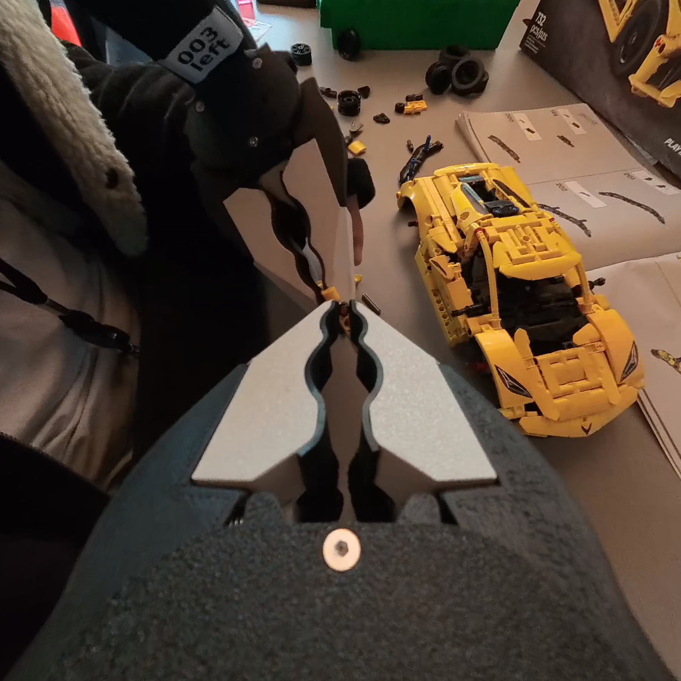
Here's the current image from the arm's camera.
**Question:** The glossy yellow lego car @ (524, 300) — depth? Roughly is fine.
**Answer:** 24 cm

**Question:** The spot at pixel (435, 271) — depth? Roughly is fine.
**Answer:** 26 cm

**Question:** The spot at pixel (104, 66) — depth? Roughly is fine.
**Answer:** 26 cm

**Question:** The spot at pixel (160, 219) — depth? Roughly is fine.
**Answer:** 29 cm

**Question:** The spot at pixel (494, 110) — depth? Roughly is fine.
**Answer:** 42 cm

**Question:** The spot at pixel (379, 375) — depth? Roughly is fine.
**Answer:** 9 cm

